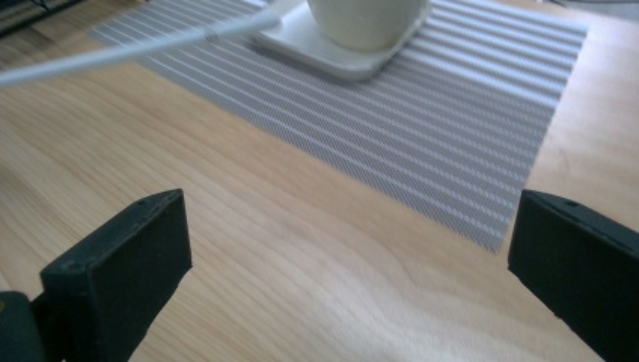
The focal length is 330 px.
how far away is the surface at 44,128 from the surface at 433,315
Roughly is fine. Tell me briefly. Somewhere around 0.33 meters.
Which of the surface at 486,219 and the surface at 44,128 is at the front, depth-wise? Tell me briefly. The surface at 486,219, by the look of it.
Range to the surface at 142,109? Roughly is fine. Tell me briefly. About 0.28 meters.
